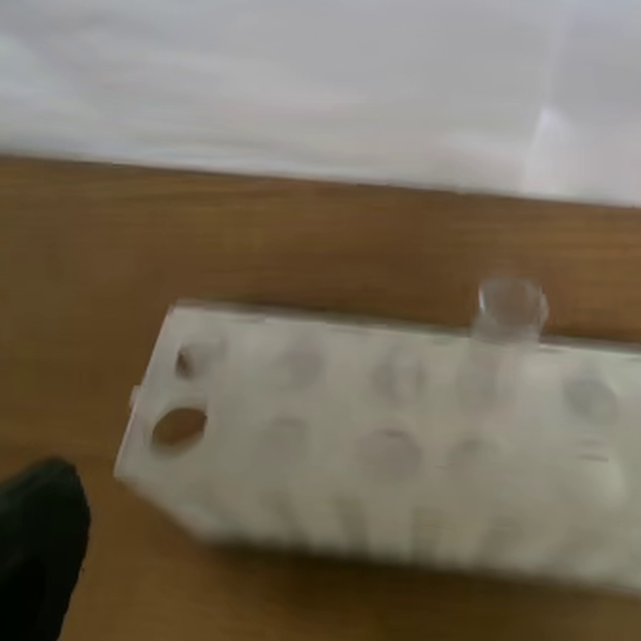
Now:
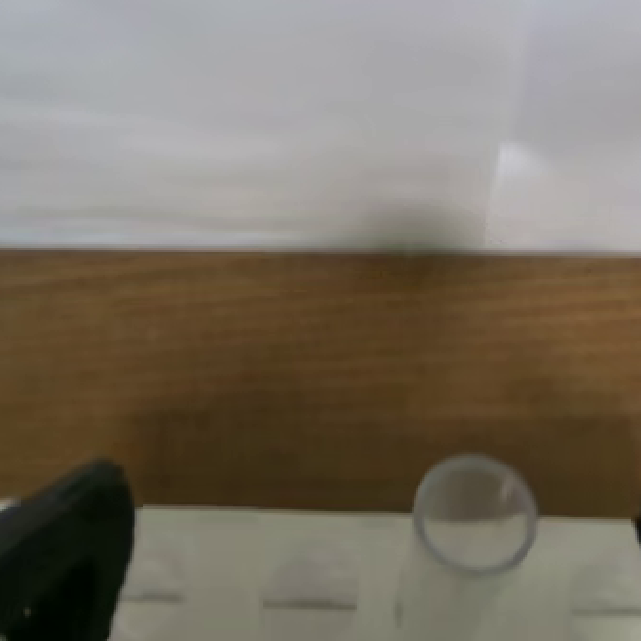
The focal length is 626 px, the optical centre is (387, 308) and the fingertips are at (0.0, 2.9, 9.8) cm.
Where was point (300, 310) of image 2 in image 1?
[373, 230]
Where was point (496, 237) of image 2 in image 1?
[532, 184]
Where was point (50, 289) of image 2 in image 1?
[175, 199]
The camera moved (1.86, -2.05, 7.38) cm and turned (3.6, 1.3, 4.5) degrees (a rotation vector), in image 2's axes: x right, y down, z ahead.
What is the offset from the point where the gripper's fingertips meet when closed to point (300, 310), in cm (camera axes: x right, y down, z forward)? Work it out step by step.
Same point in image 1: (373, 230)
Lens distortion: small
With the camera's turn undone = (373, 230) rotated by (-3.6, -1.3, -4.5) degrees = (354, 271)
Disparity in x = 354 - 300 = 54 px
Pixels from centre = 354 - 387 = -33 px
Depth = (focal length · move right - pixels from centre · move ahead) / disparity = (626 · 1.86 - (-33) · 7.38) / 54 = (1164.36 - (-243.54)) / 54 = 1407.9 / 54 = 26.1 cm
Right of the camera = (x - centre x) · depth / focal length = (300 - 387) · 26.1 / 626 = -3.6 cm
Down from the camera = (y - centre y) · depth / focal length = (310 - 308) · 26.1 / 626 = 0.1 cm
From the fingertips = (right, down, depth) - fingertips = (-3.6, 0.1, 26.1) - (0.0, 2.9, 9.8) = (-3.6, -2.8, 16.3) cm
Between the fingers? no
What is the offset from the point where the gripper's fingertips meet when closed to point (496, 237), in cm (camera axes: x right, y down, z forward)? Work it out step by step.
Same point in image 1: (532, 184)
Lens distortion: small
With the camera's turn undone = (532, 184) rotated by (-3.6, -1.3, -4.5) degrees = (507, 215)
Disparity in y = 215 - 237 = -22 px
Pixels from centre = 215 - 308 = -93 px
Depth = (focal length · move down - pixels from centre · move ahead) / disparity = (626 · (-2.05) - (-93) · 7.38) / (-22) = (-1283.3 - (-686.34)) / (-22) = -596.96 / (-22) = 27.1 cm
Right of the camera = (x - centre x) · depth / focal length = (496 - 387) · 27.1 / 626 = 4.7 cm
Down from the camera = (y - centre y) · depth / focal length = (237 - 308) · 27.1 / 626 = -3.1 cm
From the fingertips = (right, down, depth) - fingertips = (4.7, -3.1, 27.1) - (0.0, 2.9, 9.8) = (4.7, -6.0, 17.3) cm
Between the fingers? no
